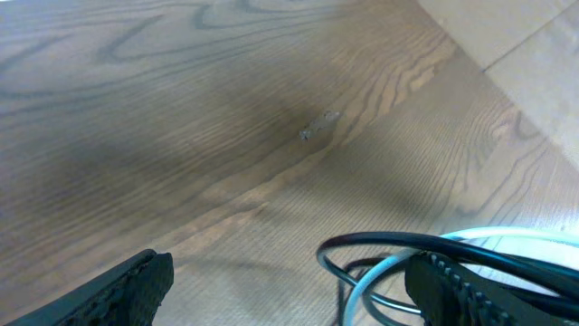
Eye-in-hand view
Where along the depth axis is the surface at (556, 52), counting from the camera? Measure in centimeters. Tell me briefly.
In this image, the depth of the surface at (556, 52) is roughly 58.5 cm.
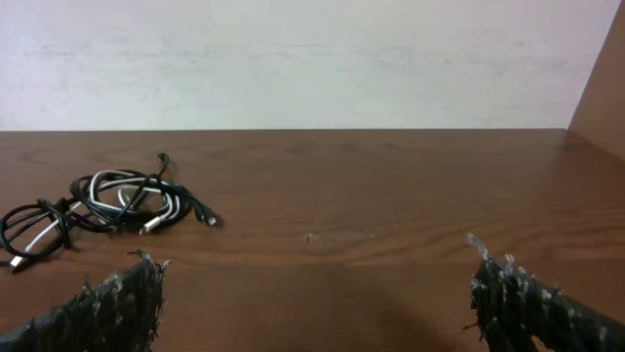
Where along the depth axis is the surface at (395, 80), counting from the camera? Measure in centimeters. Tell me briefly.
In this image, the depth of the surface at (395, 80) is roughly 58.5 cm.
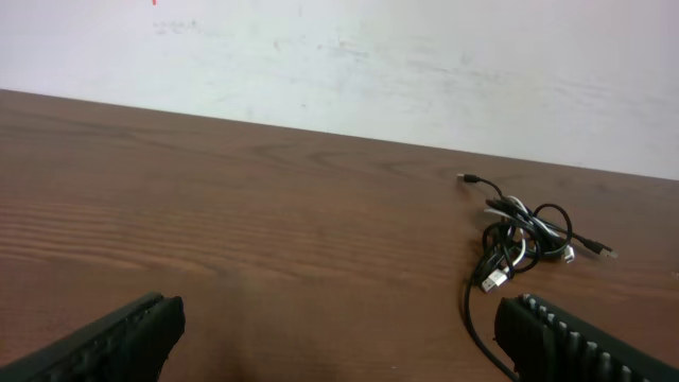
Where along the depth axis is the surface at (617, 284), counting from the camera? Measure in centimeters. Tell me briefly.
In this image, the depth of the surface at (617, 284) is roughly 39.8 cm.
